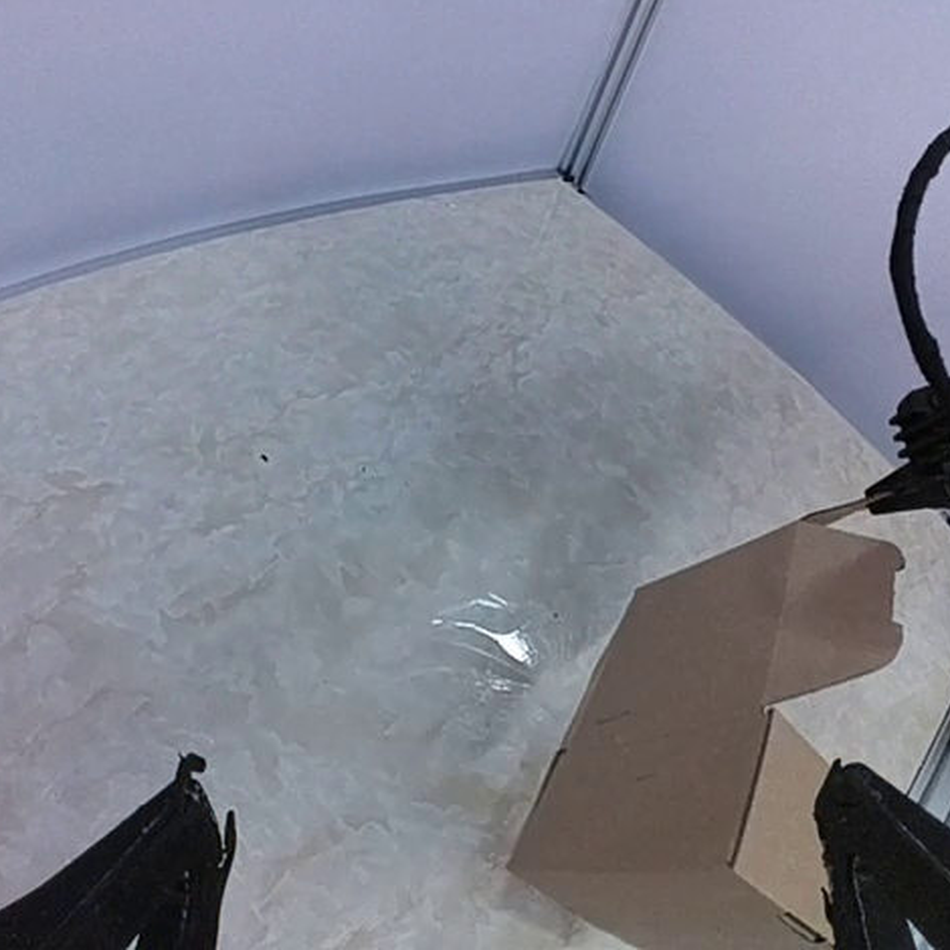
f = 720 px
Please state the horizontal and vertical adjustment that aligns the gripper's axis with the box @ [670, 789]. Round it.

Go 6 cm right and 13 cm down.

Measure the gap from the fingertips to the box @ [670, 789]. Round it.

It measures 18 cm.

